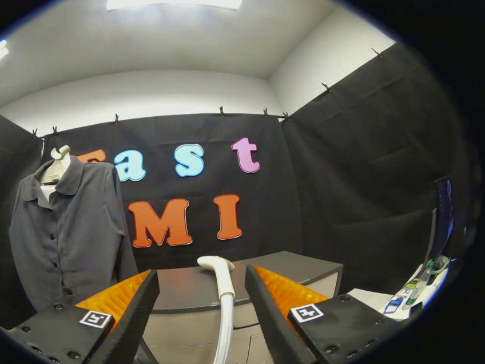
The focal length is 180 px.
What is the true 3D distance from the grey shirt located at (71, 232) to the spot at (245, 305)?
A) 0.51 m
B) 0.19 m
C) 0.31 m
A
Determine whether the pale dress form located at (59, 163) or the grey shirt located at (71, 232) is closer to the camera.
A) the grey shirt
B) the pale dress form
A
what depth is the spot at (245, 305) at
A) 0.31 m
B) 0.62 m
A
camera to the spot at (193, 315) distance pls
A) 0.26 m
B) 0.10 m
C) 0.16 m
A
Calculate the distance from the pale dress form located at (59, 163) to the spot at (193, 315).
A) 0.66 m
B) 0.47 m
A
